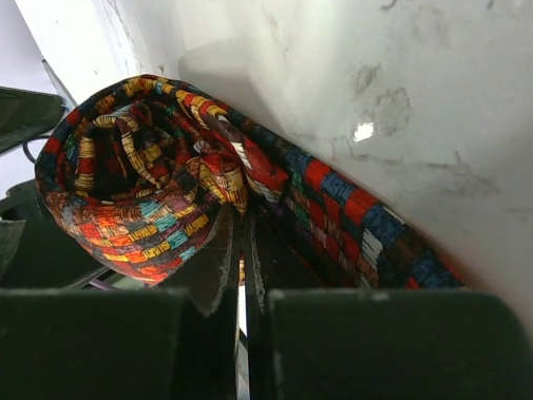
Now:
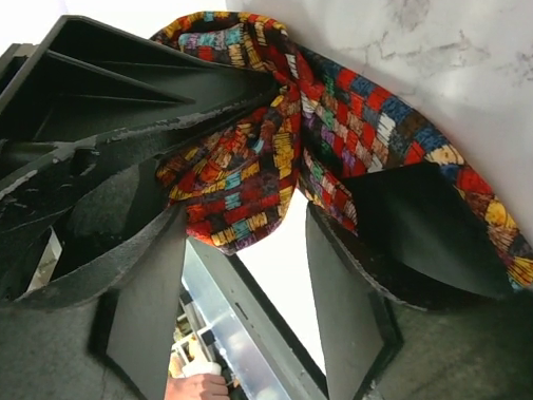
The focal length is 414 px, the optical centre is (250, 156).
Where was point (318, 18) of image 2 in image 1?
[271, 94]
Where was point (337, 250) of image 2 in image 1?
on the gripper
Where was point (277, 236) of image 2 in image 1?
hidden
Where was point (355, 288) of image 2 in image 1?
on the gripper
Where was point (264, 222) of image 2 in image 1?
moved
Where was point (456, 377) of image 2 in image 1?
on the gripper
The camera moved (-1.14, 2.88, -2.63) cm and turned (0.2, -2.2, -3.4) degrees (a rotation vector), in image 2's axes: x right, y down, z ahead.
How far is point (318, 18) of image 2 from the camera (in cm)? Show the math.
Match in image 1: (271, 94)
Lens distortion: small
With the camera's turn undone = (271, 94) rotated by (-0.2, 2.2, 3.4) degrees = (291, 97)
Parallax in y = 97 - 18 = 79 px
Pixels from centre = 97 - 156 = -59 px
Depth = (focal length * move down - pixels from centre * move ahead) / parallax = (414 * 2.88 - (-59) * (-2.63)) / 79 = (1192.32 - 155.17) / 79 = 1037.15 / 79 = 13.1 cm
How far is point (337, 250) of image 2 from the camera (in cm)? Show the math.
Match in image 1: it moves with the camera, so can't triangulate
Estimated depth ~ 9.8 cm
